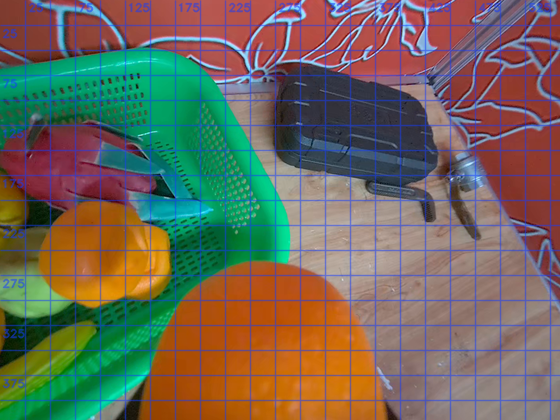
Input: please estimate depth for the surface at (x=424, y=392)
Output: 14 in.
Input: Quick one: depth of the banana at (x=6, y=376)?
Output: 8 in.
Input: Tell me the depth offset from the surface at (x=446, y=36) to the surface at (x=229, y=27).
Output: -8 in.
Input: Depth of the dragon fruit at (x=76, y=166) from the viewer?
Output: 8 in.
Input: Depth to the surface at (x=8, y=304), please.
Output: 8 in.
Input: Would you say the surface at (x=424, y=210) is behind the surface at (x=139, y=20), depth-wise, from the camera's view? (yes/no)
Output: Yes.
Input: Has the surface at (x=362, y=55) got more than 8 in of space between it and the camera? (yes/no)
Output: Yes.
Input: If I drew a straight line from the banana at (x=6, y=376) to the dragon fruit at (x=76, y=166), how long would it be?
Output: 6 in.
